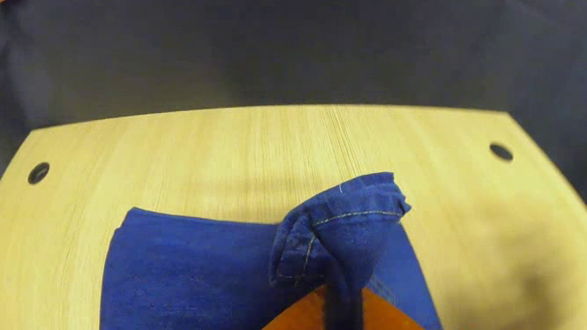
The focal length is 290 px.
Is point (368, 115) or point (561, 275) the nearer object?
point (561, 275)

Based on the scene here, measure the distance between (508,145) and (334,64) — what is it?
15.19 inches

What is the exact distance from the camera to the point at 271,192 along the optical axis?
36.1 centimetres

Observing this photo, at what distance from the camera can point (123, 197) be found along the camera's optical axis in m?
0.345

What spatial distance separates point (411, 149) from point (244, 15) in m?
0.346

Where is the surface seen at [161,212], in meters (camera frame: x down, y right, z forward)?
(0.065, -0.170, 0.330)

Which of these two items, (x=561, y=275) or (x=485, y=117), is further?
(x=485, y=117)

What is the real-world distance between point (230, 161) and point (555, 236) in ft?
1.682

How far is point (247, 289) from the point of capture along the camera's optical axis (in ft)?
0.756

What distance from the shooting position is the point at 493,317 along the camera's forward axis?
0.208 meters

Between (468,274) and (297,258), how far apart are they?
0.227 meters

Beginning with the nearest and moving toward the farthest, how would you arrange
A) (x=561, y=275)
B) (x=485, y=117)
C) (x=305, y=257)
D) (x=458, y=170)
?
(x=305, y=257) → (x=561, y=275) → (x=458, y=170) → (x=485, y=117)

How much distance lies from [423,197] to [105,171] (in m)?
0.486

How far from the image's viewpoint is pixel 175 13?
0.320 m

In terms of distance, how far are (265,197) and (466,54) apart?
436 millimetres

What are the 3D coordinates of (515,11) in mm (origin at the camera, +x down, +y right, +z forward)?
(-324, 374, 313)

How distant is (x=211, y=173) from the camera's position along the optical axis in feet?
1.266

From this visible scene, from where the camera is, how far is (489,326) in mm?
200

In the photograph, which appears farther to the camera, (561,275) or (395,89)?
(395,89)

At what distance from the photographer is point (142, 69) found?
387 millimetres

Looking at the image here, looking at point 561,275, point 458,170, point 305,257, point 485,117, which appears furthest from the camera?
point 485,117

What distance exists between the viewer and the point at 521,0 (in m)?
0.288

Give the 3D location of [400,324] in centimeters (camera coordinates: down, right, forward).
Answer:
(7.9, 4.3, 9.7)
